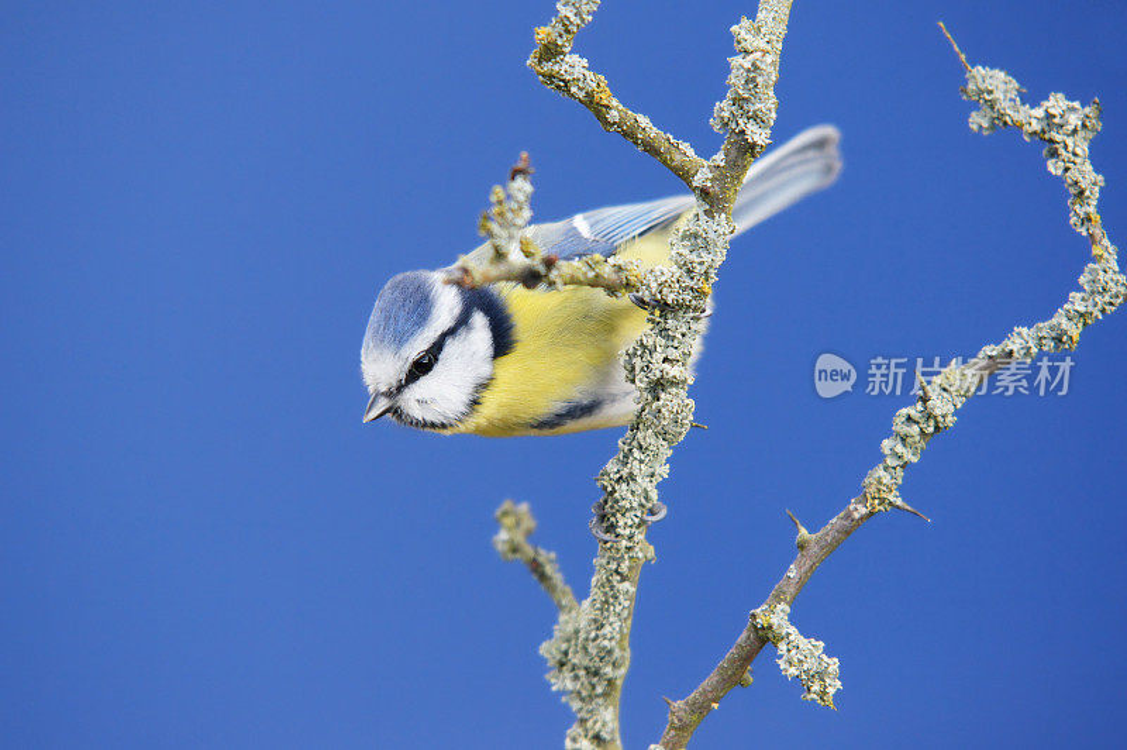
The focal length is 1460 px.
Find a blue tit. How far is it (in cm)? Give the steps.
Location: (547, 329)
Edges: (365, 417), (838, 155)
Apparent size = √((838 − 365)² + (417 − 155)²) = 541 px
True size ≈ 11.3 cm
Depth = focal length × true size ÷ apparent size = 1460 × 11.3 ÷ 541 = 30.5 cm
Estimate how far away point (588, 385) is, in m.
0.309
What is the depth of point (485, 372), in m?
0.299
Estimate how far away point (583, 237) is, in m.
0.324
